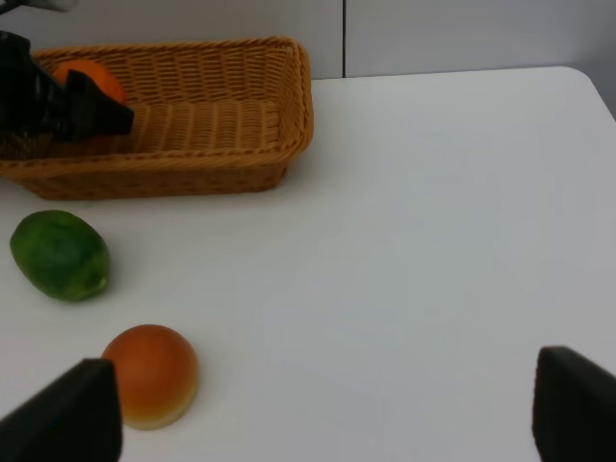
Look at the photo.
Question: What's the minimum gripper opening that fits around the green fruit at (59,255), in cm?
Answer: 8.2 cm

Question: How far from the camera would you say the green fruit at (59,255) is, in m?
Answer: 0.438 m

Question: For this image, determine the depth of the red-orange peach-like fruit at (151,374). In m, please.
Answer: 0.375 m

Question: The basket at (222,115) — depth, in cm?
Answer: 64.0 cm

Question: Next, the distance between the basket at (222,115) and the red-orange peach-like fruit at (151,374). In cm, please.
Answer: 34.3 cm

